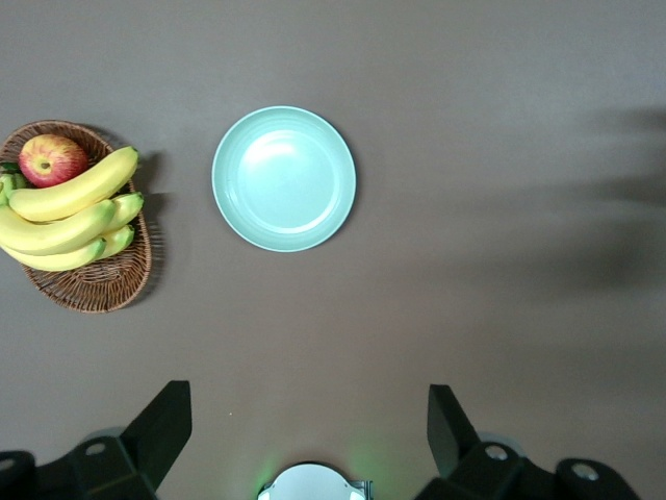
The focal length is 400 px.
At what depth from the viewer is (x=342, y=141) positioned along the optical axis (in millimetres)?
536

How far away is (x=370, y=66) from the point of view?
536 millimetres

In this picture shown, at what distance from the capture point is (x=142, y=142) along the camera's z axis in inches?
22.56

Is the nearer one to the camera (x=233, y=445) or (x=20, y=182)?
(x=20, y=182)

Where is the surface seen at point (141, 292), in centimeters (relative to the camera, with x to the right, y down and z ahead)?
(-30.6, 5.9, 63.0)

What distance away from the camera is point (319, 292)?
61.6 cm

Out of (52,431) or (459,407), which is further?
(52,431)

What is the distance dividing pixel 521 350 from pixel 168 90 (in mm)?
649

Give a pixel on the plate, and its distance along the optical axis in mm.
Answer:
(283, 178), 570 mm

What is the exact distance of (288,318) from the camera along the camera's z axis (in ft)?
2.063

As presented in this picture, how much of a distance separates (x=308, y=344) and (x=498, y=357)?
0.300m

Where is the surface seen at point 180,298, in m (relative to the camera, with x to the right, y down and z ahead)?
(-0.244, 0.069, 0.629)

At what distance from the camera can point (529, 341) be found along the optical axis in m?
0.622

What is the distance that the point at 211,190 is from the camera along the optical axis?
58.6 centimetres

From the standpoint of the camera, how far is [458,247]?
0.591 m

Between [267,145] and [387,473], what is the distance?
22.70 inches

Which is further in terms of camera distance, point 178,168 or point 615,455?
point 615,455

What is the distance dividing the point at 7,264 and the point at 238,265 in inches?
14.54
